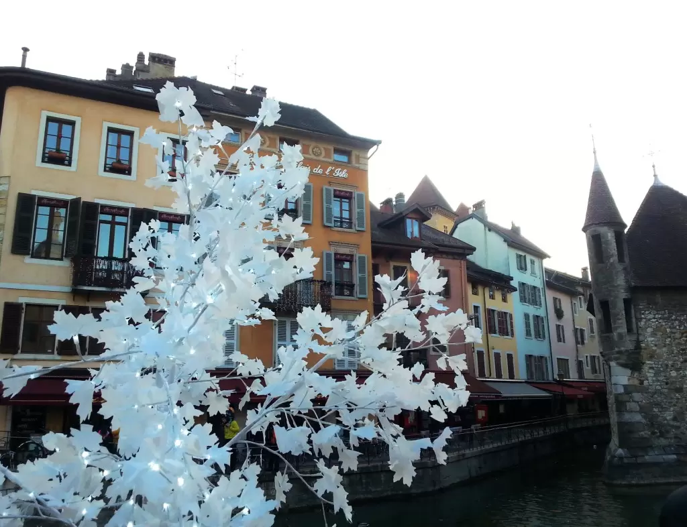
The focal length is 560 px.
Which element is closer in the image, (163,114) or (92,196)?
(163,114)

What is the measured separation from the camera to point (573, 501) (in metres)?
17.4

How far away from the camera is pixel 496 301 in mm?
33312

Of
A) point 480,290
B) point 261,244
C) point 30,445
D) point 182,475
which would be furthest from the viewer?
point 480,290

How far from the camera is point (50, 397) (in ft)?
49.3

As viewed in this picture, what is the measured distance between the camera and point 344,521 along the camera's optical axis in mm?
14492

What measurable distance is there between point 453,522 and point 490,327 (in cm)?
1859

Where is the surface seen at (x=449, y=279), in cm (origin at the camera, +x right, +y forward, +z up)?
(530, 2805, -79)

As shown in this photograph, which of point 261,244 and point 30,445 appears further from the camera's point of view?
point 30,445

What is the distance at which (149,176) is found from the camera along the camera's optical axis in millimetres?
18344

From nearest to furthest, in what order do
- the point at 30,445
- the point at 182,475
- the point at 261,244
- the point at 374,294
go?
1. the point at 182,475
2. the point at 261,244
3. the point at 30,445
4. the point at 374,294

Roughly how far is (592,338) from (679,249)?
78.2 feet

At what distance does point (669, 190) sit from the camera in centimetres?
2508

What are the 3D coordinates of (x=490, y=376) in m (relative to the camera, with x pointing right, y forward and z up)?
(8.02, 30.78, -6.18)

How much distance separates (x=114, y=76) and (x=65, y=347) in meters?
12.5

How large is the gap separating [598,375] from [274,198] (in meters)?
46.2

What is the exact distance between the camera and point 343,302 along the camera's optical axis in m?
22.0

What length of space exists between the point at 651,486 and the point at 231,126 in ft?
65.0

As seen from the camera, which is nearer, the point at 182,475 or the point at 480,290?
the point at 182,475

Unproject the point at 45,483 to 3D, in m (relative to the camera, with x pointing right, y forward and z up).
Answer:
(-1.54, 2.92, -1.14)

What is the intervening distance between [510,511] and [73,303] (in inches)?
552

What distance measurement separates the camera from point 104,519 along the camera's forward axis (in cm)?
1055

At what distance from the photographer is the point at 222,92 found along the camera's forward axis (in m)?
24.8
